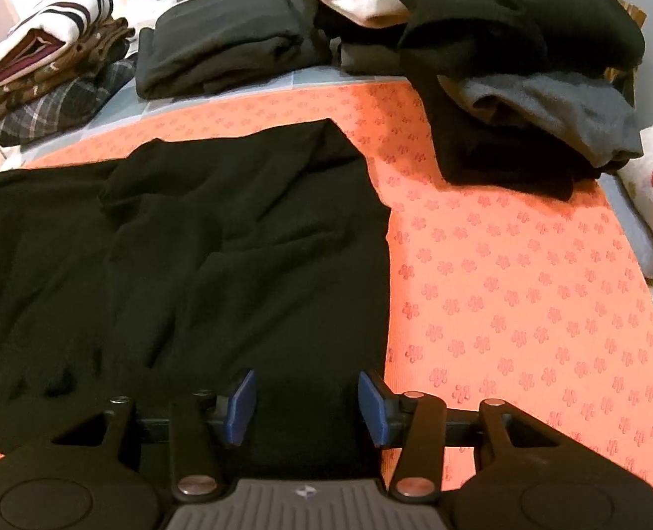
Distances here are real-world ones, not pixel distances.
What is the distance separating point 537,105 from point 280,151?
20.1cm

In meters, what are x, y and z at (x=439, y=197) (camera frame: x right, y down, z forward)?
(0.090, -0.055, 0.284)

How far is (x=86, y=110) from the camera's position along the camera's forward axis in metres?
0.407

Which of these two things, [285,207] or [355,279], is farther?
[285,207]

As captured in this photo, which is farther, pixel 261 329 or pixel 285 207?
pixel 285 207

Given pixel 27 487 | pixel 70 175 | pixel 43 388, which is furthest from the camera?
pixel 70 175

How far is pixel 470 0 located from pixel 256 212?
21.6 centimetres

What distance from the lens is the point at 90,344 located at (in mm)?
226

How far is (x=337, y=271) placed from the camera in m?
0.227

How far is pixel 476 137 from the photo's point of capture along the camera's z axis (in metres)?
0.244

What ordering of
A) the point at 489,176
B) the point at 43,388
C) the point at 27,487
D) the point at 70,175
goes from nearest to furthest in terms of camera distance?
the point at 27,487
the point at 43,388
the point at 489,176
the point at 70,175

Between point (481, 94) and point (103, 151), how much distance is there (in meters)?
0.401

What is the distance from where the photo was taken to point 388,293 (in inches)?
8.79

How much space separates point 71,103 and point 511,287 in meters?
0.547

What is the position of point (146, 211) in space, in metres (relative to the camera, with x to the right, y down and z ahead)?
(-0.134, -0.042, 0.254)

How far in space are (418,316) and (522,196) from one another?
15.0cm

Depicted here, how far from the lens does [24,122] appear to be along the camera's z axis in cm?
37.8

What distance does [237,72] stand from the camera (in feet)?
1.269

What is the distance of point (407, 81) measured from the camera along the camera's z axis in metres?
0.386

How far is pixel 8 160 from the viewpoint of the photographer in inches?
16.63

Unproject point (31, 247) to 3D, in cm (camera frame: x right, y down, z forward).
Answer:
(-29.5, -2.3, 28.7)

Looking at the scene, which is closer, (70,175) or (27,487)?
(27,487)

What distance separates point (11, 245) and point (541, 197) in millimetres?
519
